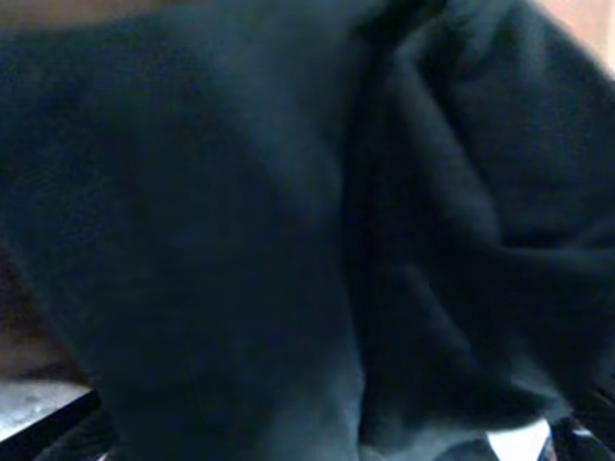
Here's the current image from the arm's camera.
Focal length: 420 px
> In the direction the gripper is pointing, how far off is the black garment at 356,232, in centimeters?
About 1.5 cm.
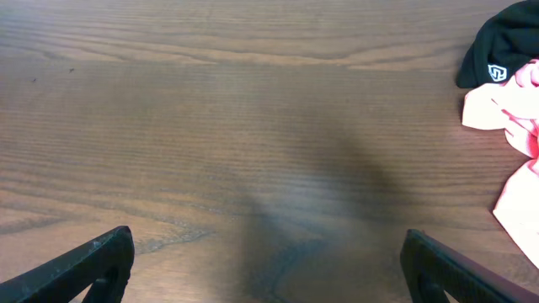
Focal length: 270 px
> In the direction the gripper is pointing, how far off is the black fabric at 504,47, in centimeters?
About 18.8 cm.
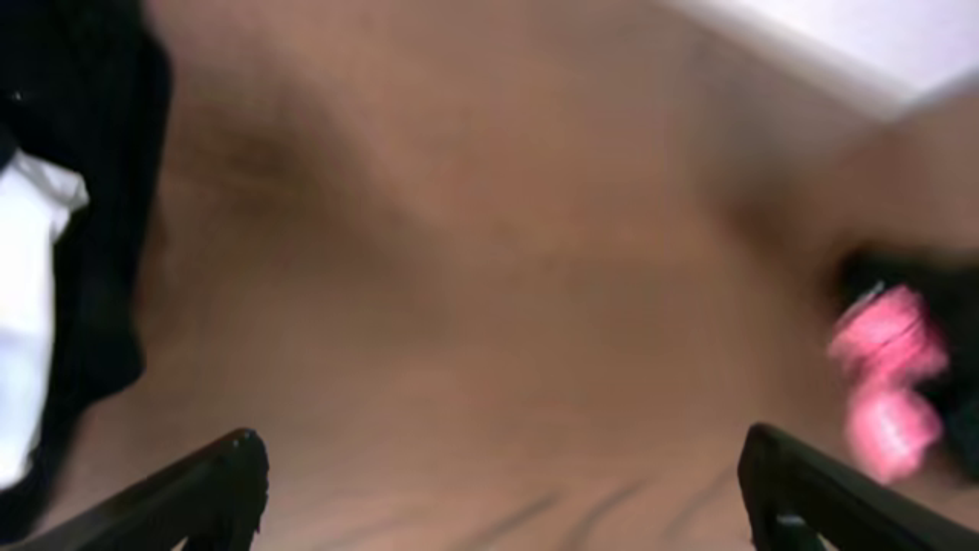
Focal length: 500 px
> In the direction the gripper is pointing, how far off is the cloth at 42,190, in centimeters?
About 9.3 cm.
